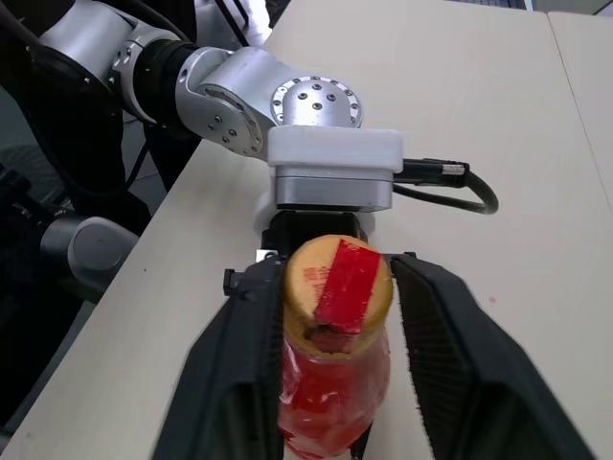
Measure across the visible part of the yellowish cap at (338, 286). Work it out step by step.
Real span ≈ 3.2 cm
Opposite edges: (338, 235), (338, 357)
Span in the image = 357 - 235 = 122 px
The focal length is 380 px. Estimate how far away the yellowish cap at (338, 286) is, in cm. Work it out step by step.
Depth = focal length * real span / span in the image = 380 * 3.2 / 122 = 10.0 cm
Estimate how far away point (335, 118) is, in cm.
19.3
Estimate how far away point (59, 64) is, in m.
0.247
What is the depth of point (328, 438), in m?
0.143
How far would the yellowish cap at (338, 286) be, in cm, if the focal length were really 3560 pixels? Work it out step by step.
Depth = focal length * real span / span in the image = 3560 * 3.2 / 122 = 93.4 cm
